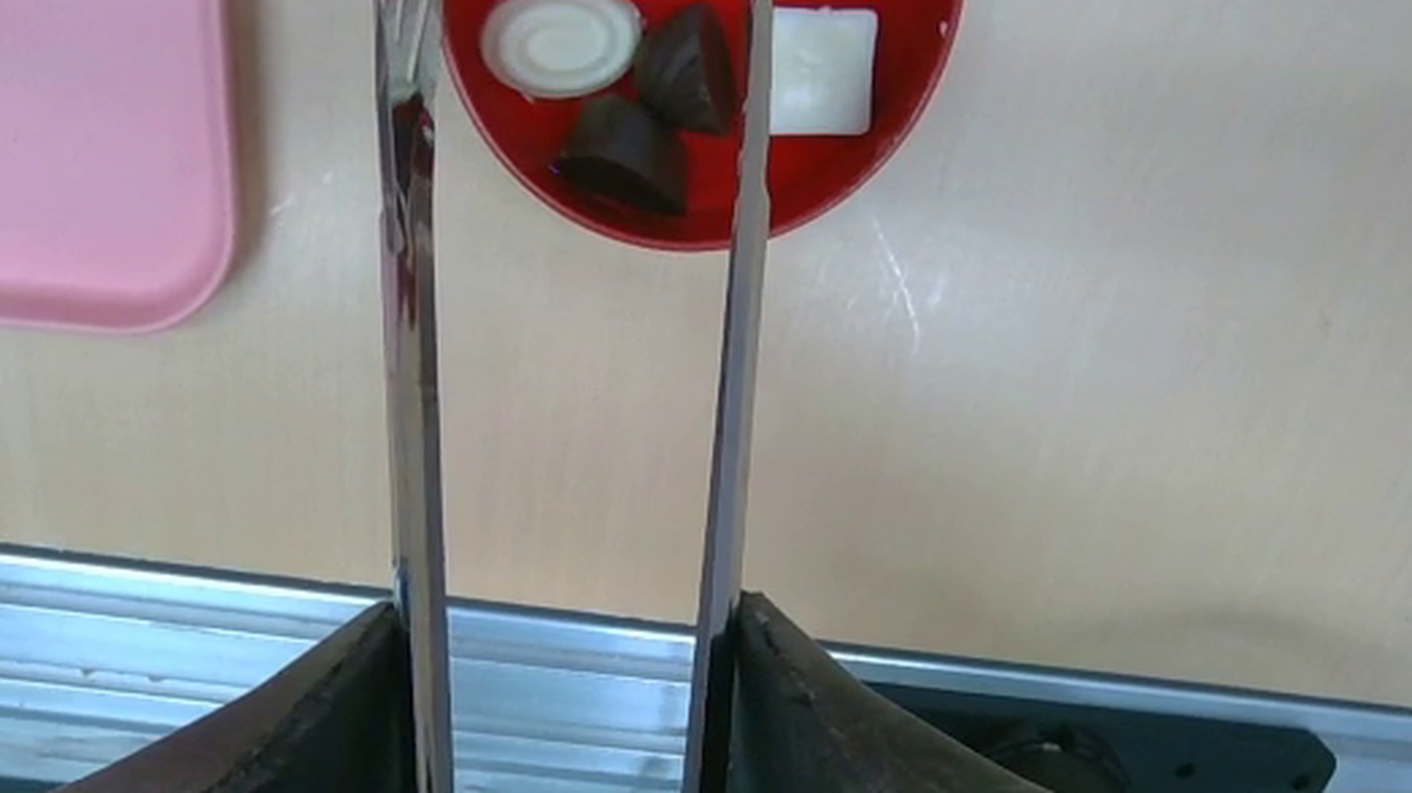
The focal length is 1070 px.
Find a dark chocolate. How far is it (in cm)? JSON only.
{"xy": [622, 155], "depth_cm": 24.1}
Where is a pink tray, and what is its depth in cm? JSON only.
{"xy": [4, 152], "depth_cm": 26.3}
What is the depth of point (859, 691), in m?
0.106
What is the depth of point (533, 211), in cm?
27.3
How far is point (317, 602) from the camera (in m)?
0.327
